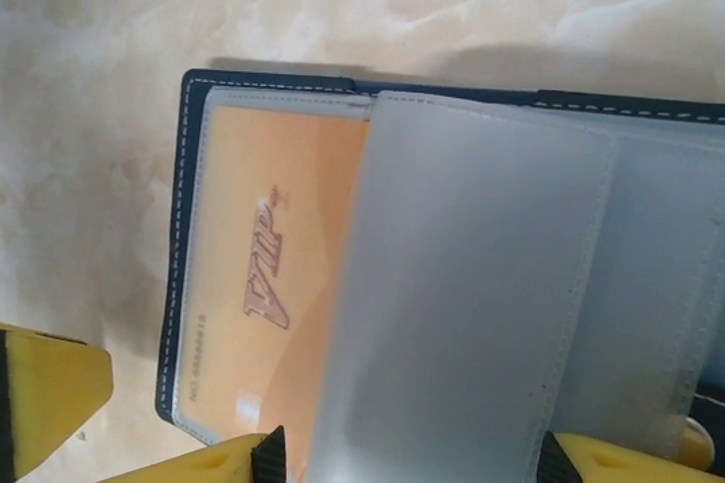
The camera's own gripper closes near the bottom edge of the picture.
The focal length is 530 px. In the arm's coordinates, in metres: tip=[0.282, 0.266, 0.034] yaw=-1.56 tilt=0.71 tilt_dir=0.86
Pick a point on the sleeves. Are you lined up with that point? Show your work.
Sleeves: pixel (462, 334)
Spot straight below the gripper: (423, 452)
Error right in the picture ≈ 0.007 m
Error up in the picture ≈ 0.022 m
Picture right, in the arm's axes = (cos(yaw), sin(yaw)) = (cos(-1.56), sin(-1.56)) = (0.011, -1.000)
Picture up, in the arm's axes = (-sin(yaw), cos(yaw)) = (1.000, 0.011)
Move = error right × picture right + error up × picture up = 0.007 × (0.011, -1.000) + 0.022 × (1.000, 0.011) = (0.022, -0.007) m
New position = tip + move = (0.282, 0.266) + (0.022, -0.007) = (0.304, 0.259) m
Length of the move = √(0.022² + (-0.007)²) = 0.023 m
Lined up (within 0.02 m)? 0.023 ≥ 0.02, so no
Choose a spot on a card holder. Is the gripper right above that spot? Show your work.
Card holder: pixel (188, 201)
Spot straight below the gripper: (423, 452)
Error right in the picture ≈ -0.082 m
Error up in the picture ≈ 0.052 m
Picture right, in the arm's axes = (cos(yaw), sin(yaw)) = (cos(-1.56), sin(-1.56)) = (0.011, -1.000)
Picture up, in the arm's axes = (-sin(yaw), cos(yaw)) = (1.000, 0.011)
Move = error right × picture right + error up × picture up = -0.082 × (0.011, -1.000) + 0.052 × (1.000, 0.011) = (0.051, 0.083) m
New position = tip + move = (0.282, 0.266) + (0.051, 0.083) = (0.333, 0.349) m
Length of the move = √(0.051² + 0.083²) = 0.097 m
Lined up (within 0.02 m)? 0.097 ≥ 0.02, so no
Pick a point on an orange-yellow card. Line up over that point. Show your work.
Orange-yellow card: pixel (266, 322)
Spot straight below the gripper: (423, 452)
Error right in the picture ≈ -0.050 m
Error up in the picture ≈ 0.020 m
Picture right, in the arm's axes = (cos(yaw), sin(yaw)) = (cos(-1.56), sin(-1.56)) = (0.011, -1.000)
Picture up, in the arm's axes = (-sin(yaw), cos(yaw)) = (1.000, 0.011)
Move = error right × picture right + error up × picture up = -0.050 × (0.011, -1.000) + 0.020 × (1.000, 0.011) = (0.019, 0.050) m
New position = tip + move = (0.282, 0.266) + (0.019, 0.050) = (0.301, 0.316) m
Length of the move = √(0.019² + 0.050²) = 0.053 m
Lined up before the move (within 0.02 m)? 0.053 ≥ 0.02, so no
